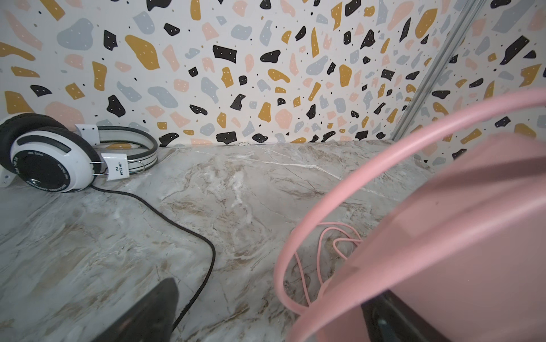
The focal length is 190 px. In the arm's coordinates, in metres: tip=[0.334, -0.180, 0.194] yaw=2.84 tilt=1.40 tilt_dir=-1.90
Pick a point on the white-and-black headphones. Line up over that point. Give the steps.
White-and-black headphones: pixel (44, 152)
Going straight down, the gripper lands: below the image
Error right in the image ≈ -0.309 m
Error up in the image ≈ 0.202 m
Image right, in the arm's axes = (cos(yaw), sin(yaw)) = (cos(2.84), sin(2.84)) = (-0.955, 0.297)
Image up, in the arm's axes = (-sin(yaw), cos(yaw)) = (-0.297, -0.955)
Move = error right × image right + error up × image up = -0.309 × (-0.955, 0.297) + 0.202 × (-0.297, -0.955) = (0.235, -0.285) m
New position = tip + move = (0.334, -0.180) + (0.235, -0.285) = (0.569, -0.465) m
Distance to move = √(0.235² + (-0.285)²) = 0.369 m
Lined up before moving (within 0.02 m)? 0.369 ≥ 0.02, so no
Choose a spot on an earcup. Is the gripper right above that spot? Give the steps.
Earcup: pixel (63, 132)
Going straight down, the gripper lands: below the image
Error right in the image ≈ -0.307 m
Error up in the image ≈ 0.240 m
Image right, in the arm's axes = (cos(yaw), sin(yaw)) = (cos(2.84), sin(2.84)) = (-0.955, 0.297)
Image up, in the arm's axes = (-sin(yaw), cos(yaw)) = (-0.297, -0.955)
Move = error right × image right + error up × image up = -0.307 × (-0.955, 0.297) + 0.240 × (-0.297, -0.955) = (0.222, -0.320) m
New position = tip + move = (0.334, -0.180) + (0.222, -0.320) = (0.556, -0.500) m
Distance to move = √(0.222² + (-0.320)²) = 0.389 m
Lined up (within 0.02 m)? 0.389 ≥ 0.02, so no
